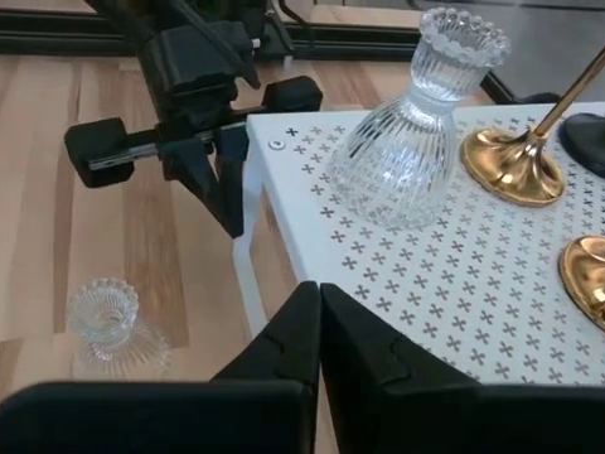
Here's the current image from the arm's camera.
Input: Which has more distance from the camera: the surface at (109, 322) or the surface at (189, 218)?
Output: surface at (189, 218)
Input: The surface at (38, 357): less than 10 centimetres from camera?
Output: no
Input: If I'm looking through this camera, how far away is the surface at (116, 332) (centimeters)? Number only.
Output: 30
